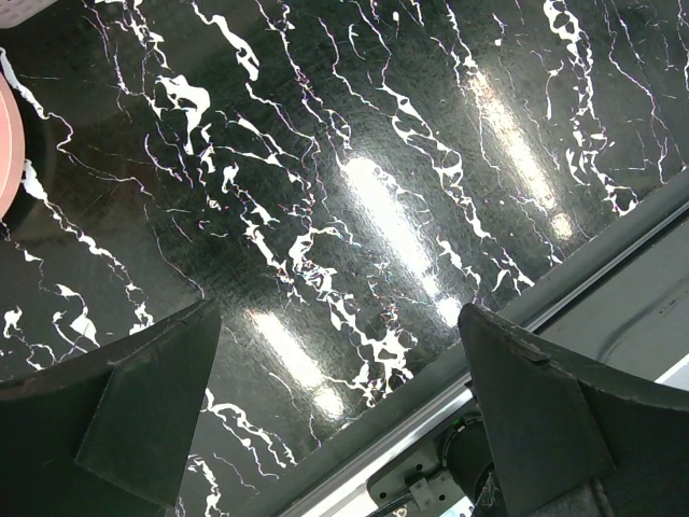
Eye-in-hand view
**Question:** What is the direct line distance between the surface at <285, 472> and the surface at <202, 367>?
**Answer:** 26.9 cm

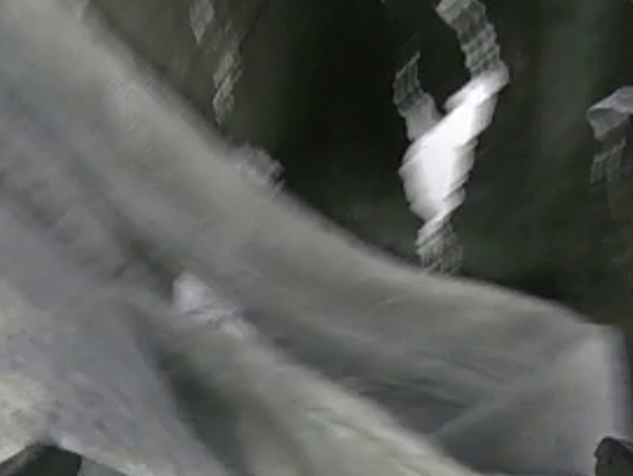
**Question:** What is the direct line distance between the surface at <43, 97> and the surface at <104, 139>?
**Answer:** 1.4 cm

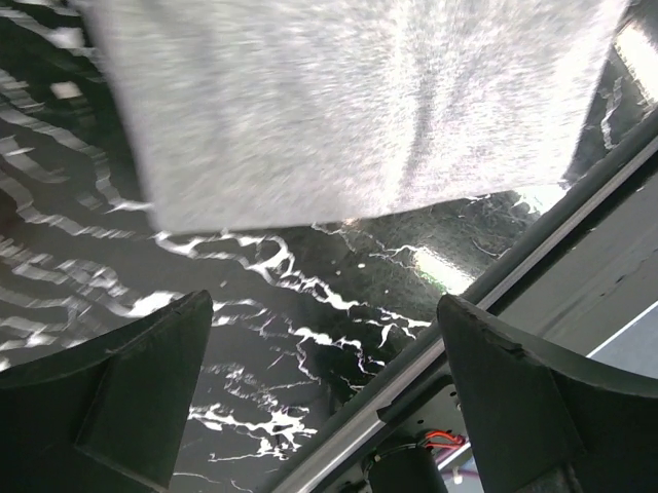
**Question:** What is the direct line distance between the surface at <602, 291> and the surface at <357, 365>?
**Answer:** 20.1 cm

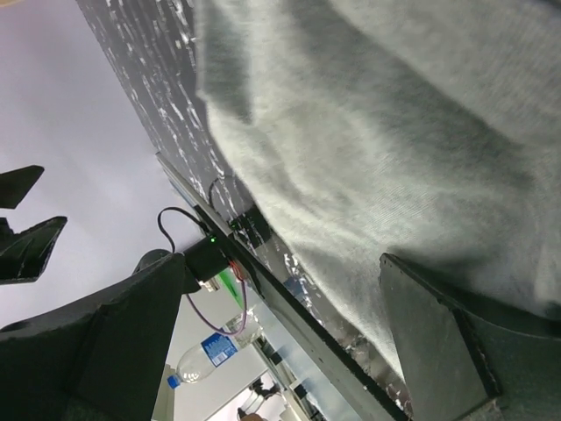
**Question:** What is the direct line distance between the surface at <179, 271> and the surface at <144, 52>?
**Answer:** 29.0 cm

